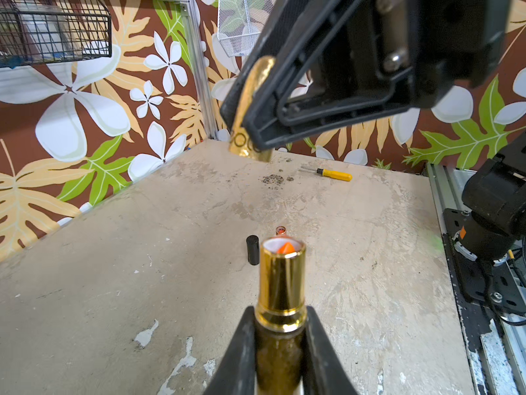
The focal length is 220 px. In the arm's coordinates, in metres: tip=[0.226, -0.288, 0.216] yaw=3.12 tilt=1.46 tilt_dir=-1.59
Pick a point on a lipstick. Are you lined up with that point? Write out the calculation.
Lipstick: pixel (281, 283)
Spot straight below the gripper: (281, 319)
Error right in the image: about 0.001 m
Error up in the image: about -0.007 m (as if seen from straight overhead; perspective puts the point's pixel above the landing spot)
Image right, in the arm's axes = (cos(yaw), sin(yaw)) = (cos(3.12), sin(3.12)) = (-1.000, 0.022)
Image up, in the arm's axes = (-sin(yaw), cos(yaw)) = (-0.022, -1.000)
Move = error right * image right + error up * image up = 0.001 * (-1.000, 0.022) + (-0.007) * (-0.022, -1.000) = (-0.001, 0.007) m
Goal = tip + move = (0.226, -0.288) + (-0.001, 0.007) = (0.225, -0.281) m
Distance to move = sqrt((-0.001)^2 + 0.007^2) = 0.007 m
Lined up (within 0.02 m)? 0.007 < 0.02, so yes
